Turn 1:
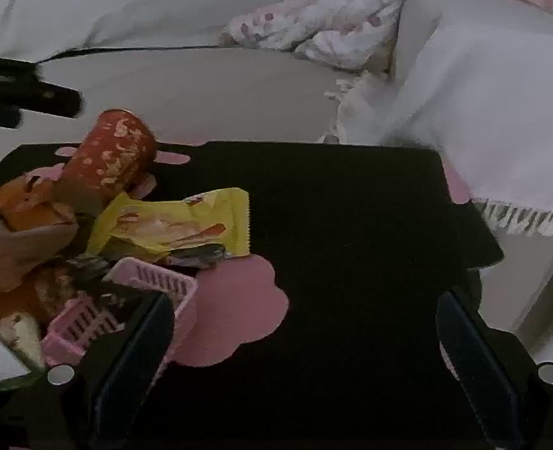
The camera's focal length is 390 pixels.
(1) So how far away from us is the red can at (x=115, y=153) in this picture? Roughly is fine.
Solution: 298 mm
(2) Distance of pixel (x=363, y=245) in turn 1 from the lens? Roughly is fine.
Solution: 259 mm
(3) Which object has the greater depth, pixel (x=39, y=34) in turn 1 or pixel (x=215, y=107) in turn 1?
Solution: Pixel (x=39, y=34) in turn 1
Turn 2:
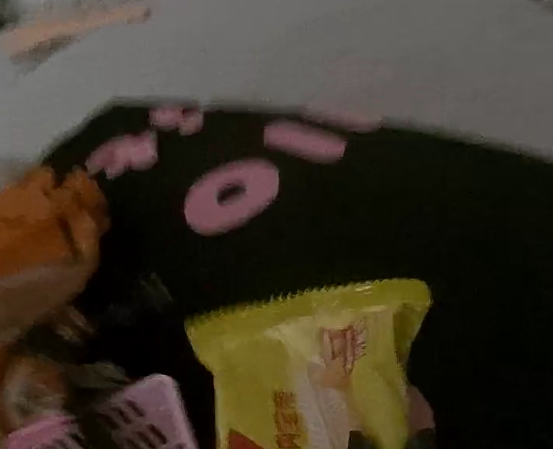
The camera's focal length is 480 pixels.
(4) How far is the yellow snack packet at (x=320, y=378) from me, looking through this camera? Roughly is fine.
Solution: 126 mm
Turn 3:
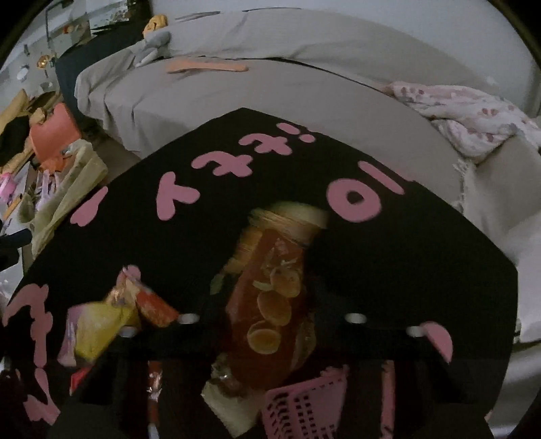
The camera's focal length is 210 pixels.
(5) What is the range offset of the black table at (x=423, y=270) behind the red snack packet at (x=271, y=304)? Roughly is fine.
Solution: 43 mm
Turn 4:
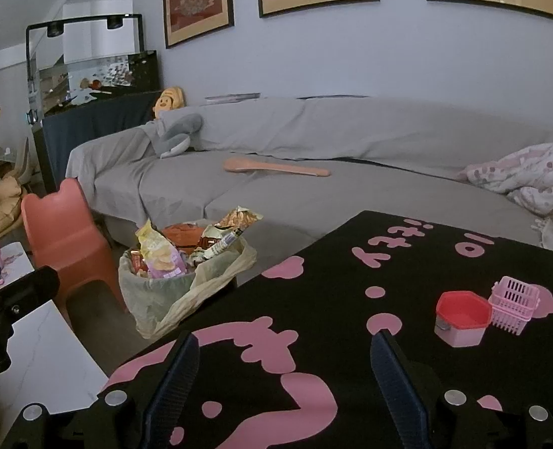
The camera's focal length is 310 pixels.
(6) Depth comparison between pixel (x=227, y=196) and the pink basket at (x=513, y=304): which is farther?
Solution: Pixel (x=227, y=196)
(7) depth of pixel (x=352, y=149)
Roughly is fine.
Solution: 1259 mm
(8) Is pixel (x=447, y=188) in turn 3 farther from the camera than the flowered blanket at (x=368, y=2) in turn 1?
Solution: No
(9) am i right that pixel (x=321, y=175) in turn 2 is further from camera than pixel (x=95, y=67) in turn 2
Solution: No
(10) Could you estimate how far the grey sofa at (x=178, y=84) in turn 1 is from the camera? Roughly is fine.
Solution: 655 mm
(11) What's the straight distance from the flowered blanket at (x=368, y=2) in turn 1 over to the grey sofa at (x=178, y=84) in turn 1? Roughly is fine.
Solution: 364 mm
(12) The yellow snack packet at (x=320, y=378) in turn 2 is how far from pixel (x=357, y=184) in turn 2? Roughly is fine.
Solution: 142 mm
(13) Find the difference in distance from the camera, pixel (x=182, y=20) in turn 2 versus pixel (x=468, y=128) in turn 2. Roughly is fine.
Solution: 359 mm
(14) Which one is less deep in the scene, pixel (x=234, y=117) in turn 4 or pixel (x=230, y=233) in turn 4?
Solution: Pixel (x=230, y=233) in turn 4
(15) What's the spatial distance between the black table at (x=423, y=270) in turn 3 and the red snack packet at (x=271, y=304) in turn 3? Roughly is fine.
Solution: 140 mm
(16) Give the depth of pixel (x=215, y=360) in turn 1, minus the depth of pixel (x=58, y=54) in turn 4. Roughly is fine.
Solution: -2227 mm
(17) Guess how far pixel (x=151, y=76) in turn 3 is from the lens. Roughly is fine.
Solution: 680 mm
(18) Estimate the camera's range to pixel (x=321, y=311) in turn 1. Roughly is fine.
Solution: 220 mm
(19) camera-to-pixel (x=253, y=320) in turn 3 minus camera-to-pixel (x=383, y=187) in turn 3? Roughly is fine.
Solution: -111 mm
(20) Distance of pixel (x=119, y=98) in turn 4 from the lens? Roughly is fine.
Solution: 1920 mm
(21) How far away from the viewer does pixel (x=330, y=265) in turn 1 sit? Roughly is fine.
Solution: 248 mm
